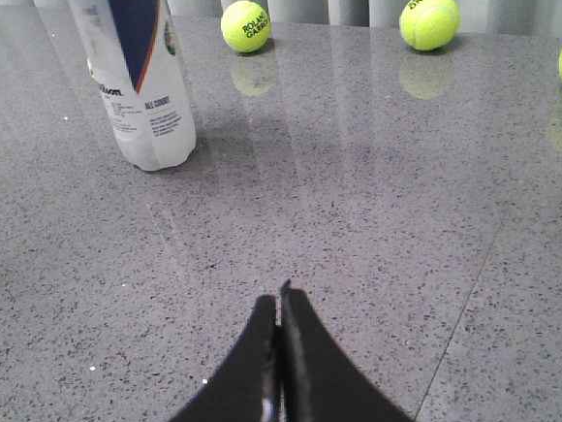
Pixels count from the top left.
**Question:** Looking at this photo, what's the depth of the spot at (496, 279)?
1) 301 mm
2) 1338 mm
3) 635 mm
4) 2823 mm
**Answer:** 1)

**Question:** does the spot at (58, 308) sit further than 150 mm away from the lens
1) Yes
2) No
**Answer:** 1)

**Question:** camera to the spot at (403, 306) distance pls
1) 294 mm
2) 573 mm
**Answer:** 1)

